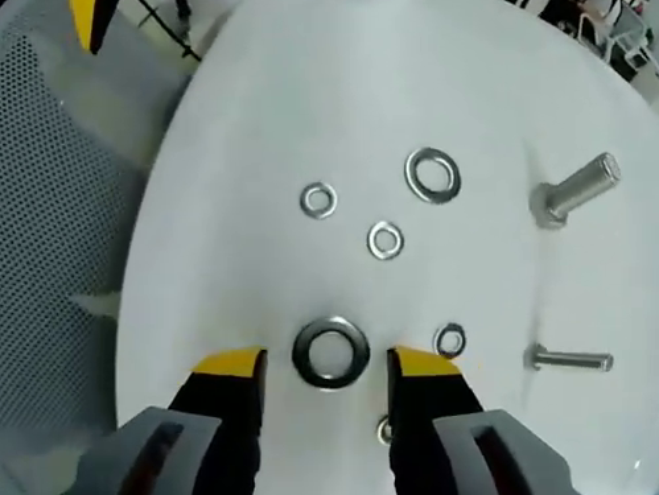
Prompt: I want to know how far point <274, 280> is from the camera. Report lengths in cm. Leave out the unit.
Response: 13.5

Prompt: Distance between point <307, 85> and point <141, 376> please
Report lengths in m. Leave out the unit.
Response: 0.210

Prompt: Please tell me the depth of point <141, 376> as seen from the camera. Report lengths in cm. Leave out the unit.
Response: 11.9

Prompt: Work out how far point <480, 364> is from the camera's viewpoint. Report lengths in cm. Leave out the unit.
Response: 12.8

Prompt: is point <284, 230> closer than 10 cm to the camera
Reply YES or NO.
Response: NO

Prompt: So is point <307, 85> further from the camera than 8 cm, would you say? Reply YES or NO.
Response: YES

